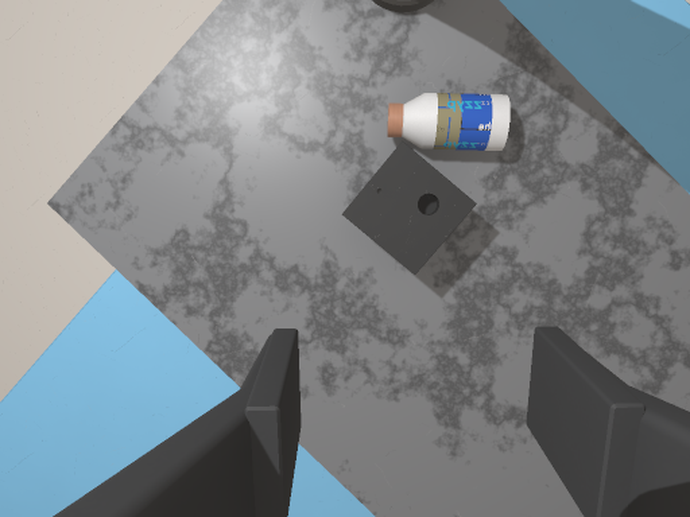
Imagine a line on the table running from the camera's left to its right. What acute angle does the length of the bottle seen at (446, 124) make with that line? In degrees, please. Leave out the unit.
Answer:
2
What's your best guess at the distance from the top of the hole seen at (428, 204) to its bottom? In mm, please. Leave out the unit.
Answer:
18
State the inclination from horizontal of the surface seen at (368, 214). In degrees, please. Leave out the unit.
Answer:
0
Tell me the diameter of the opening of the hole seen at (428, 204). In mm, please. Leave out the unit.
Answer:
18
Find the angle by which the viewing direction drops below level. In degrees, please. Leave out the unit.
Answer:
82
